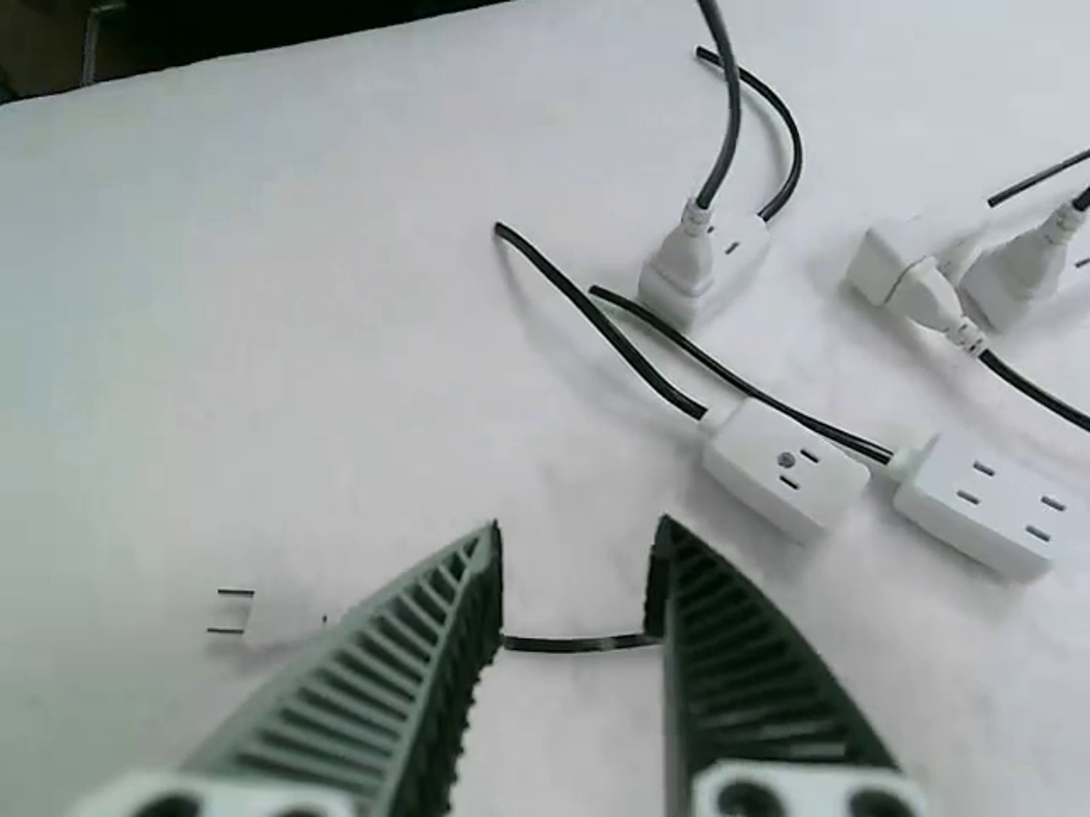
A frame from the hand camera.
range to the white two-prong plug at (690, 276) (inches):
10.4
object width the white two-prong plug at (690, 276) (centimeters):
3.1
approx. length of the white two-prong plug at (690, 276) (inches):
1.8
